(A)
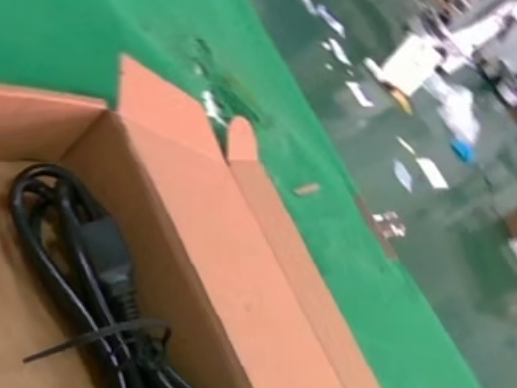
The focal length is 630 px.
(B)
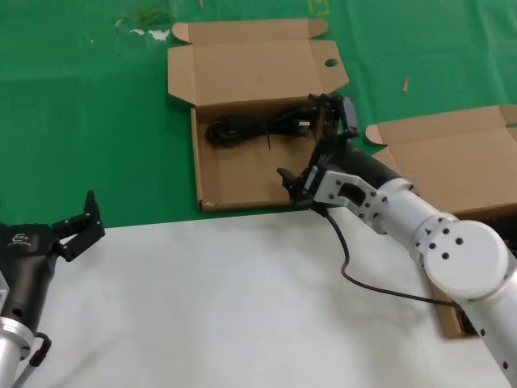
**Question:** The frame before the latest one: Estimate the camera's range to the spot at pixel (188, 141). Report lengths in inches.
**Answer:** 16.5 inches.

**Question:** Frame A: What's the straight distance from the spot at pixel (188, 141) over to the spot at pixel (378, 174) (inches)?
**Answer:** 107.3 inches.

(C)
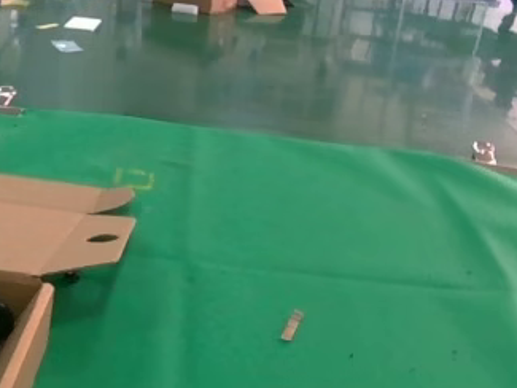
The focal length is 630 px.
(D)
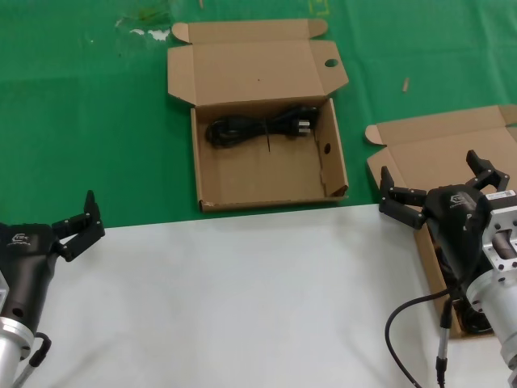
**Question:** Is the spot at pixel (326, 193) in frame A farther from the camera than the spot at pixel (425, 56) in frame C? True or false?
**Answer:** False.

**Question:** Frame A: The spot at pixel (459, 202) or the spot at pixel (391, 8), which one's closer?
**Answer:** The spot at pixel (459, 202).

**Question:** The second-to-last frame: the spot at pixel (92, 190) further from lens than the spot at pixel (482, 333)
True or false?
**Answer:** True.

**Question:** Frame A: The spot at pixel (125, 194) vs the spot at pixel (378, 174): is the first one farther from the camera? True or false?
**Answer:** False.

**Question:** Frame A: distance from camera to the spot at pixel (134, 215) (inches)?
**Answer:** 12.3 inches.

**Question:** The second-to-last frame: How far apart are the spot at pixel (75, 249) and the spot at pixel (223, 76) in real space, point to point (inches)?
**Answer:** 113.5 inches.

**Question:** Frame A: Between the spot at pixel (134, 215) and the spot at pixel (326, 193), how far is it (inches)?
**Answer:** 12.6 inches.

